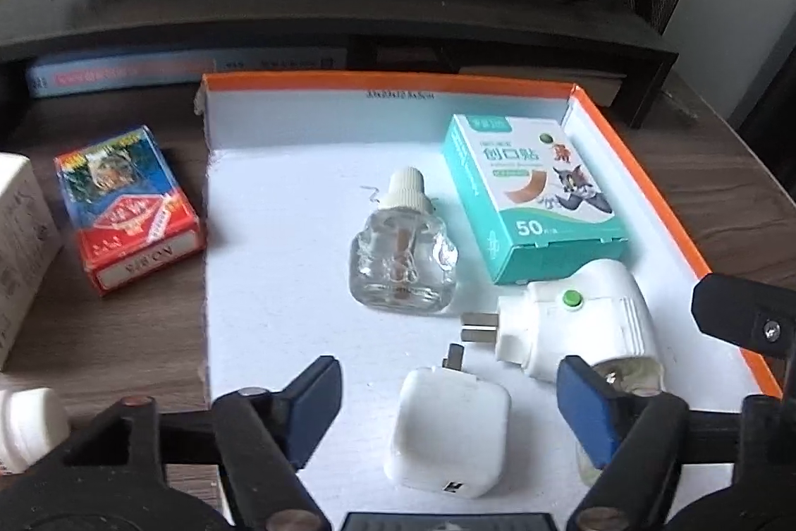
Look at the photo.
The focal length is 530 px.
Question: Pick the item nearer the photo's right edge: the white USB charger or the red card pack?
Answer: The white USB charger.

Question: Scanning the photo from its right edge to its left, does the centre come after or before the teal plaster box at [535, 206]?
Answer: After.

